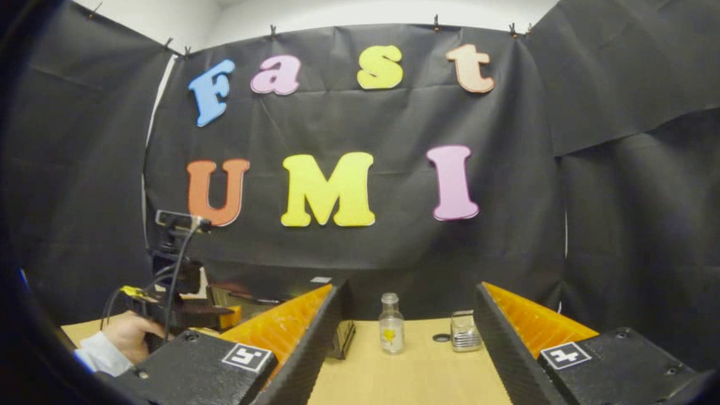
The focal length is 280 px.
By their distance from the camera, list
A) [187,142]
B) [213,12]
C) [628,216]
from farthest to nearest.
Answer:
[213,12], [187,142], [628,216]

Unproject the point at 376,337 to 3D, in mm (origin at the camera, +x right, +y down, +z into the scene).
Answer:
(31, 447, 703)

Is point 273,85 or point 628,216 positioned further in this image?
point 273,85

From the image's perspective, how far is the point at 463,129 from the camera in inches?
37.00

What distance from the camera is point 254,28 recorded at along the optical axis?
3.867 ft

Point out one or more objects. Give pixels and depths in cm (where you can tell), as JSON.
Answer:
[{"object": "small wire holder", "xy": [465, 332]}, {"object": "bottle", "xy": [391, 325], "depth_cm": 58.3}]

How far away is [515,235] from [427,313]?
1.466 feet

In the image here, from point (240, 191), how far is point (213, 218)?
7.11 inches

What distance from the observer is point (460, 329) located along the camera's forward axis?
0.571 m

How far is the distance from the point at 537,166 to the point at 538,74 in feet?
1.658

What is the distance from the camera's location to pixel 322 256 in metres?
0.951

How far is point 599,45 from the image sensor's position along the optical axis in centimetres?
46.1

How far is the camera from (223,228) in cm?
100.4

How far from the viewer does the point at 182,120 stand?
1057mm

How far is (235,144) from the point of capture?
1041mm

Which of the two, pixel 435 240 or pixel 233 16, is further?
pixel 233 16

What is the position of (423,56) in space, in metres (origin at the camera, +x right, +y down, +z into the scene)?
(0.260, -0.733, 1.019)

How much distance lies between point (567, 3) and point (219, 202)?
1.691 metres
